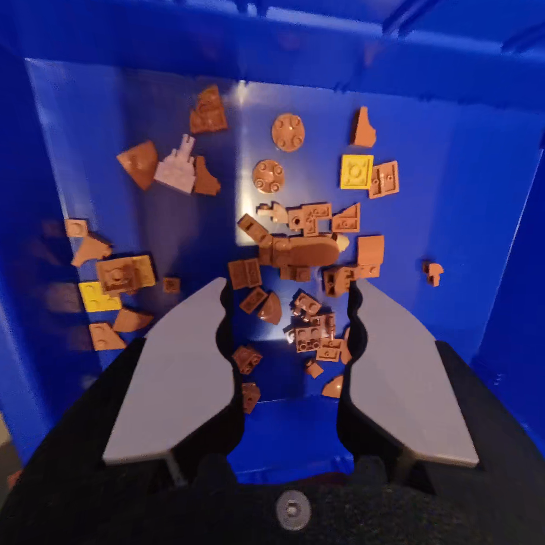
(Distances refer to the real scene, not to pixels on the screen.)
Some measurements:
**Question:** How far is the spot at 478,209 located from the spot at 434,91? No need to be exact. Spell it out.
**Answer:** Eight centimetres

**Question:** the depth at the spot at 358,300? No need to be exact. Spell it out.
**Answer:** Eleven centimetres

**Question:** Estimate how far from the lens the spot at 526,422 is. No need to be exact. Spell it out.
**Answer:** Eighteen centimetres

